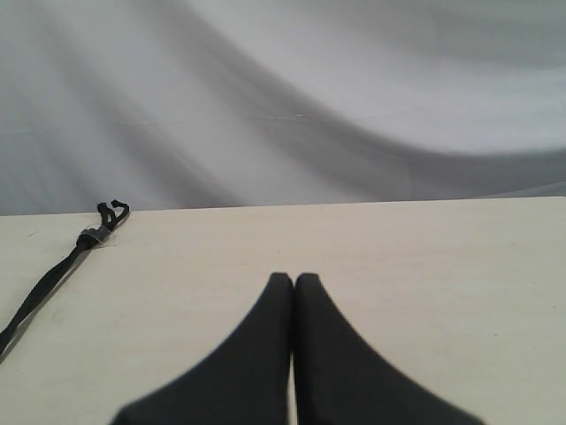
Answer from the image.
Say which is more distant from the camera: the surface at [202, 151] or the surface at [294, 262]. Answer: surface at [202, 151]
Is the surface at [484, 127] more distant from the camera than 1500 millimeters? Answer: no
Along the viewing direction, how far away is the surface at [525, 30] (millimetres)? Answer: 861
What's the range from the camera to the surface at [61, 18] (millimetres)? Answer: 877
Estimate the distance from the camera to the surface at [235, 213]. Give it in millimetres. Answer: 695
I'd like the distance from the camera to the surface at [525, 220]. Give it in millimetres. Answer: 618
